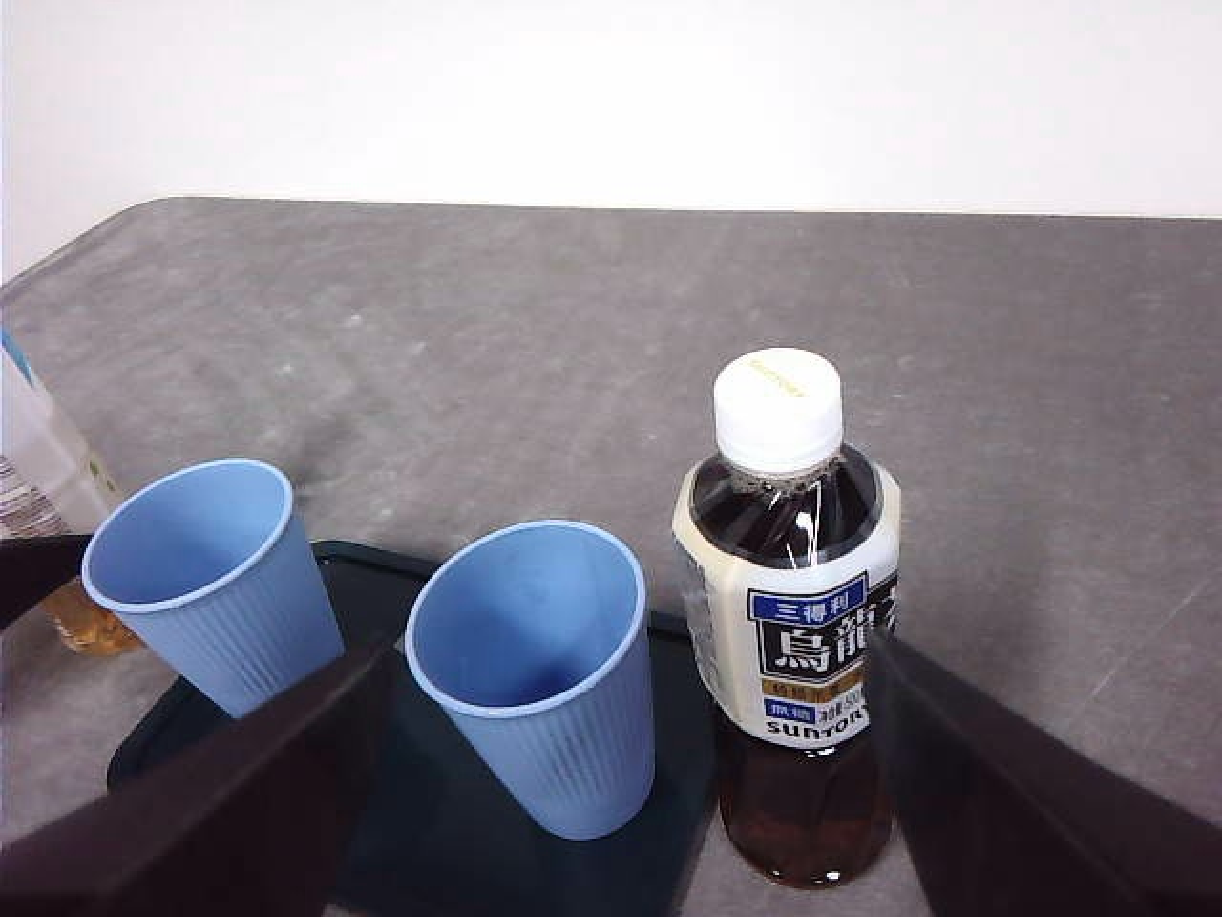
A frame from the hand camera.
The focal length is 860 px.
Looking through the camera, the dark tea bottle at (793, 612) is about 21.4 centimetres away.
The estimated width of the dark tea bottle at (793, 612) is 5.6 centimetres.
